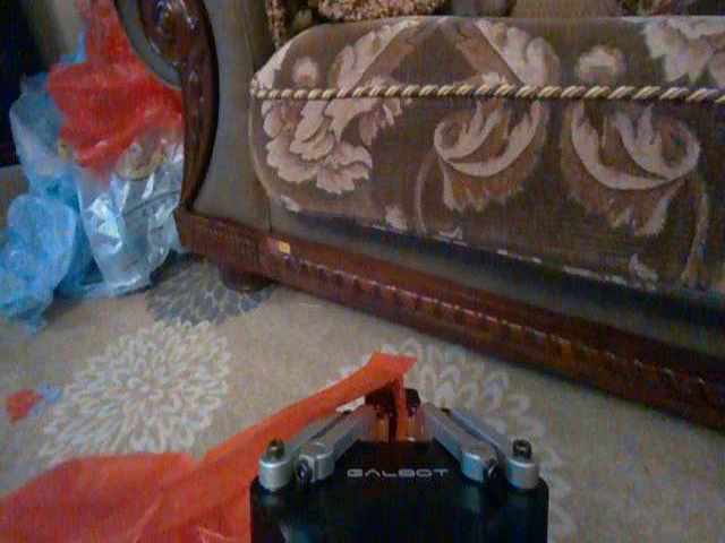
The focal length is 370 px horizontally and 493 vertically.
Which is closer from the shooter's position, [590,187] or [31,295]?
[590,187]

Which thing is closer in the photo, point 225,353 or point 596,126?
point 596,126

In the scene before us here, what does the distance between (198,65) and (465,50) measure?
18.93 inches

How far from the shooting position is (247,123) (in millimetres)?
678

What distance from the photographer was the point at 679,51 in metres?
0.397

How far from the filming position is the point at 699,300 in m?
0.422

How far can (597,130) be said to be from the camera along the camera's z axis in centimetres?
41.6

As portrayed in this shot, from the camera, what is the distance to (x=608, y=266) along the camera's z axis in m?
0.447

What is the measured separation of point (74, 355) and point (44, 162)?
1.291 feet

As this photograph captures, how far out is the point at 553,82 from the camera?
0.427 m

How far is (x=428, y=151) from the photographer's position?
0.496 metres

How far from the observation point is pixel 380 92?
0.502 metres

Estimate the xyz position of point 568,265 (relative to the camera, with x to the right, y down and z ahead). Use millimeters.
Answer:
(257, -12, 467)

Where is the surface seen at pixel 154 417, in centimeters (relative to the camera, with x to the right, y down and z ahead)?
(-39.5, 19.6, 68.1)

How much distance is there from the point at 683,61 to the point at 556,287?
27.1 centimetres

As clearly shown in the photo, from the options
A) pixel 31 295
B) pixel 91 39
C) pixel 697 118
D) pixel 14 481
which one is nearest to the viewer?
pixel 697 118

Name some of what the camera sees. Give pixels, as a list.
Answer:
- bag (263,439)

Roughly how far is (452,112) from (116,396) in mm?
727
